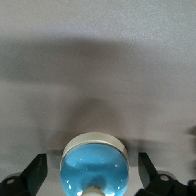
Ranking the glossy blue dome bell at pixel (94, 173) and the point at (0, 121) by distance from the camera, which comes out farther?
the point at (0, 121)

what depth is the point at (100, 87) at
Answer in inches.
about 4.9 in

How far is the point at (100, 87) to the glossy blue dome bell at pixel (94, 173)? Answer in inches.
about 2.5 in

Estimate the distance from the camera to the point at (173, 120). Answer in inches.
about 5.1 in

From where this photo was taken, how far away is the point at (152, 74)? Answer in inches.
about 4.7 in

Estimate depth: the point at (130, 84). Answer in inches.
about 4.8 in

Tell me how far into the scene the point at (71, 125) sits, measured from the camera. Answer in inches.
about 5.3 in

